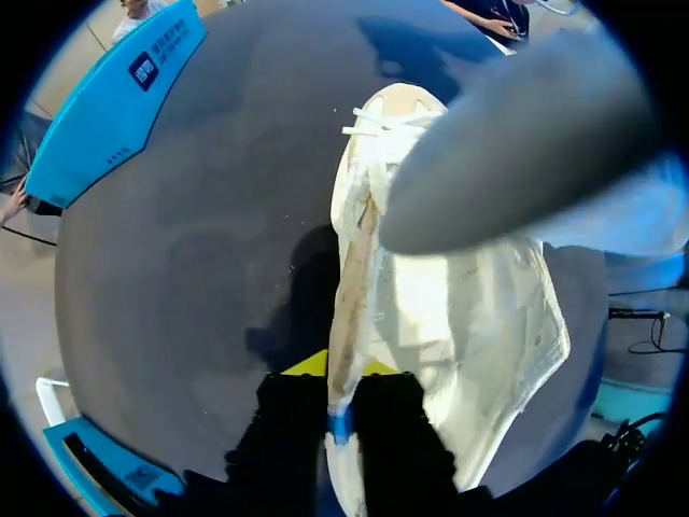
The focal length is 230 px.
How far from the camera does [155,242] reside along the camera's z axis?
162 mm

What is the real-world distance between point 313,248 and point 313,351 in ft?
0.244

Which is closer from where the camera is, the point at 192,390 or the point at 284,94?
the point at 192,390

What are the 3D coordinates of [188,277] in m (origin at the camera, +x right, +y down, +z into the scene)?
(-0.128, 0.011, 0.158)

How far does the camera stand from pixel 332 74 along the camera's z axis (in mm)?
191

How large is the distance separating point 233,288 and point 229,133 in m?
0.151

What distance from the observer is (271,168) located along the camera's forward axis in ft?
0.563

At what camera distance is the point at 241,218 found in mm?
165

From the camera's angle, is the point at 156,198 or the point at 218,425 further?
the point at 156,198

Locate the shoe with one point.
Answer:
(451, 311)

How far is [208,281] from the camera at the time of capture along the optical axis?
158mm

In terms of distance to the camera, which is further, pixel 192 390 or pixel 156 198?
pixel 156 198

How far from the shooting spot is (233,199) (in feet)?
0.550

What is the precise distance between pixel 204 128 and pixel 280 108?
0.288 ft

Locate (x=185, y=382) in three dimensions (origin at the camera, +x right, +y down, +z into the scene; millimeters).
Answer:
(-138, 105, 145)

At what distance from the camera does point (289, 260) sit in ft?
0.530

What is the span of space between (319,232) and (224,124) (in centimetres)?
16.0

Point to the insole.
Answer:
[517,141]

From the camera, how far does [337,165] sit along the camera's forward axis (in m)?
0.173
